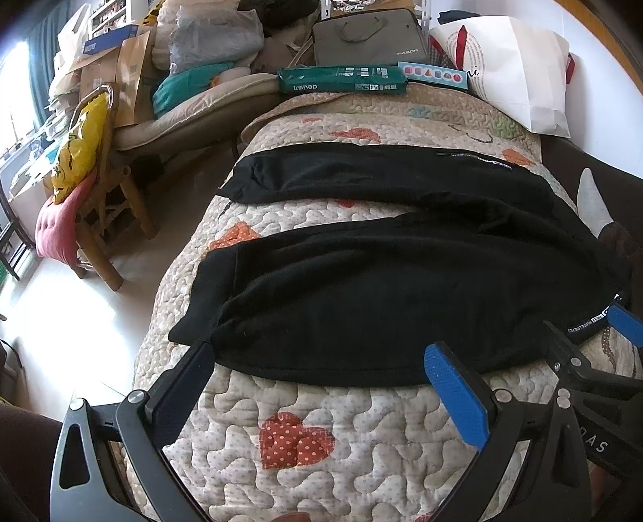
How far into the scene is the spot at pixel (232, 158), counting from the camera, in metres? 1.160 metres
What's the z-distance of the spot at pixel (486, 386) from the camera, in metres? 0.067 metres
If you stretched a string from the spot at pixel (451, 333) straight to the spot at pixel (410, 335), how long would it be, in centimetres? 3.4 centimetres
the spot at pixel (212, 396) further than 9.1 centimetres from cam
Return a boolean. true
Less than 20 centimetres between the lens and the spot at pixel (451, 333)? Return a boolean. true
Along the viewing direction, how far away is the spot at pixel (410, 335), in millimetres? 166 millimetres
